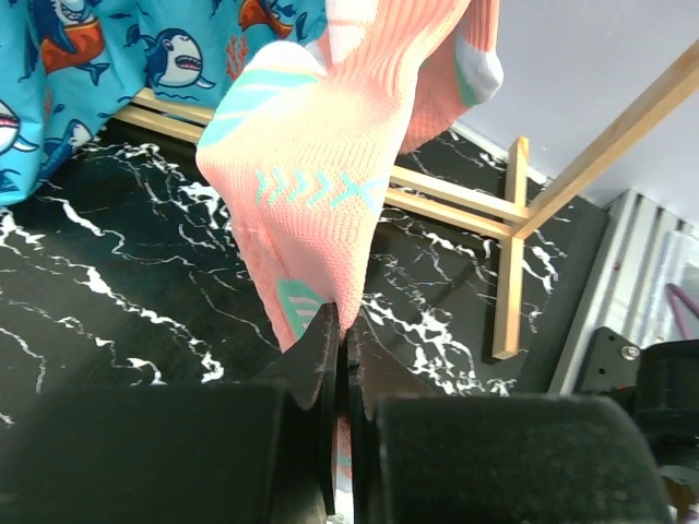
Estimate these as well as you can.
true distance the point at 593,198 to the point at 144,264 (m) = 0.54
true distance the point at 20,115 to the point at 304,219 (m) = 0.31
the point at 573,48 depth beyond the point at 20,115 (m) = 0.14
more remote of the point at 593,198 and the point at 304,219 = point at 593,198
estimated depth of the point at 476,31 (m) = 0.20
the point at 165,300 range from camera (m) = 0.37
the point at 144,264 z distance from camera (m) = 0.38
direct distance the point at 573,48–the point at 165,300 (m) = 0.49
